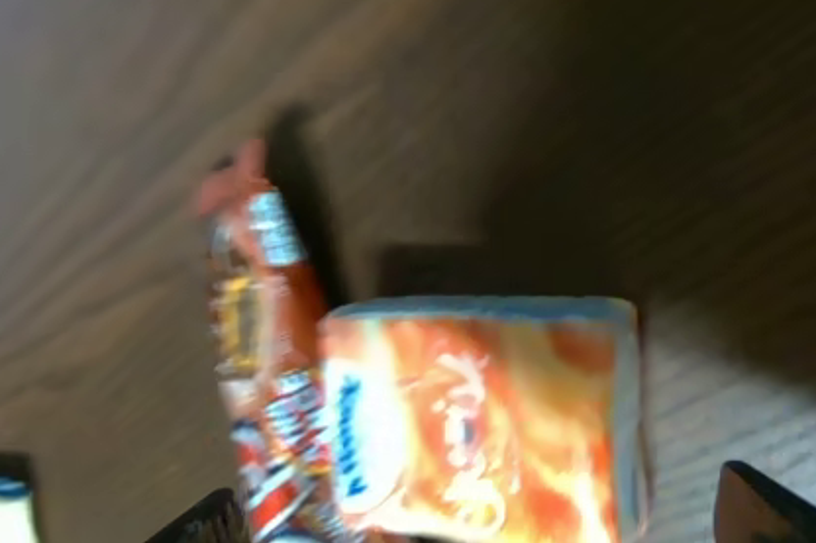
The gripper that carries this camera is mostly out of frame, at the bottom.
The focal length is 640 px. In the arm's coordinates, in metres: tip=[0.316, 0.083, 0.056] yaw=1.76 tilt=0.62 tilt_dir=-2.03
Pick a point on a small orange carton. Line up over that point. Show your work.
Small orange carton: pixel (489, 422)
Spot straight below the gripper: (555, 465)
Offset right in the image: about -0.015 m
Offset up in the image: about 0.007 m
Image right, in the arm's axes = (cos(yaw), sin(yaw)) = (cos(1.76), sin(1.76)) = (-0.188, 0.982)
Image up, in the arm's axes = (-sin(yaw), cos(yaw)) = (-0.982, -0.188)
Move = offset right * image right + offset up * image up = -0.015 * (-0.188, 0.982) + 0.007 * (-0.982, -0.188) = (-0.004, -0.016) m
New position = tip + move = (0.316, 0.083) + (-0.004, -0.016) = (0.312, 0.067) m
Distance to move = sqrt((-0.004)^2 + (-0.016)^2) = 0.016 m
Lined up before moving (within 0.02 m)? 0.016 < 0.02, so yes
